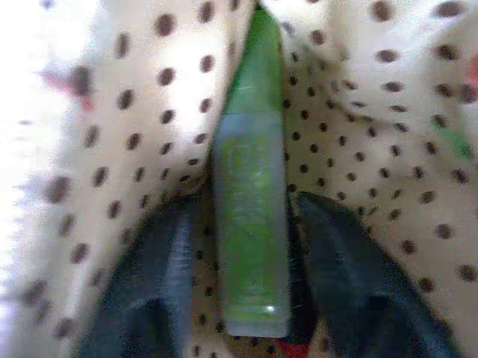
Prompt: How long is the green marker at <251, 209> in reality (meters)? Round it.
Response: close to 0.09 meters

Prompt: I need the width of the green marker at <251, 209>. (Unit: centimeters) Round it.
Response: I'd say 2 centimeters.

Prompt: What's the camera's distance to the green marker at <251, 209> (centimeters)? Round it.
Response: 9 centimeters from the camera.

